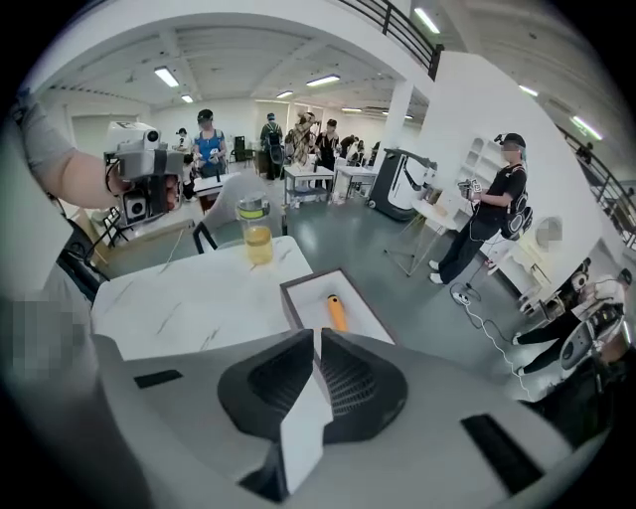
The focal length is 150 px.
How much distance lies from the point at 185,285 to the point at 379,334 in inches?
17.20

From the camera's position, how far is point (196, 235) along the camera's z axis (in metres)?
0.630

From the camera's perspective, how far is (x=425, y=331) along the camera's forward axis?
1029 mm

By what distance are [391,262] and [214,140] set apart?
2.590m

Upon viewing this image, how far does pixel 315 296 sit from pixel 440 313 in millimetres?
1536

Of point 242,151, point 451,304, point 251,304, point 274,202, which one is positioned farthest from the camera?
point 242,151

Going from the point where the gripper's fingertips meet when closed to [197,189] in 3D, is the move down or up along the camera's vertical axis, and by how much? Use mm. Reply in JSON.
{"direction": "up", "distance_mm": 785}

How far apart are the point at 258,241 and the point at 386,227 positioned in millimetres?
2160

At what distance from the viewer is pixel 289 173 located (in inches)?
76.10

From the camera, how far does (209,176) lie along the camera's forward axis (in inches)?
61.61

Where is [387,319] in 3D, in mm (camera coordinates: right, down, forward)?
(542, 510, 1088)

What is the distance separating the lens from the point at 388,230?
206.7 centimetres

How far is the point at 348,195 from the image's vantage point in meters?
2.670

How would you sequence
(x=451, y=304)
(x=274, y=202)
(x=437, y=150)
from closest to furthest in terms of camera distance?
1. (x=274, y=202)
2. (x=451, y=304)
3. (x=437, y=150)

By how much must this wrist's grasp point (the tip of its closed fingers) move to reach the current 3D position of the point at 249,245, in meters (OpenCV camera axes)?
(-0.153, -0.078, 0.222)

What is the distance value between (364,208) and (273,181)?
7.731 feet

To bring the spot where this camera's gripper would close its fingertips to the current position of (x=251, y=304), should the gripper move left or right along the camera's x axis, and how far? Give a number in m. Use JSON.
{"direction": "left", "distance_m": 0.138}

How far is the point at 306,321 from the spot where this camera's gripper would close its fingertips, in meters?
0.187

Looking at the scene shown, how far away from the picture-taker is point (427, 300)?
1256mm

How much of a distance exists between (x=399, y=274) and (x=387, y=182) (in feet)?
5.069

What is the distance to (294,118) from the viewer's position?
4.815 meters

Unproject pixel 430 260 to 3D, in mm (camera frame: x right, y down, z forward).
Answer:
(1402, 65, 1636)

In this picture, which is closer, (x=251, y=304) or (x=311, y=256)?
(x=251, y=304)

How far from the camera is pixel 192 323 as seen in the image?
24.2 cm

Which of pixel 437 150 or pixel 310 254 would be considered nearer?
pixel 310 254

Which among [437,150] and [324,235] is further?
[437,150]

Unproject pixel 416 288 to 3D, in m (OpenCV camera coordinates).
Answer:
(0.989, 0.335, 1.349)
